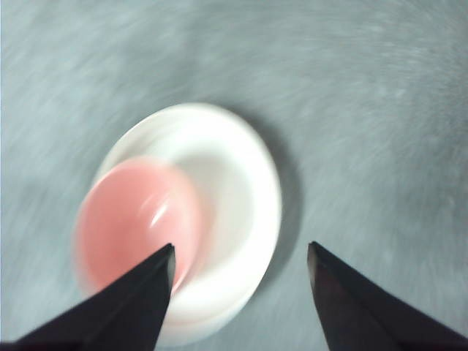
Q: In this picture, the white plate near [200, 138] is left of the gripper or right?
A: Left.
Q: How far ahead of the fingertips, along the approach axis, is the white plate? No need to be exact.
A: 0.19 m.
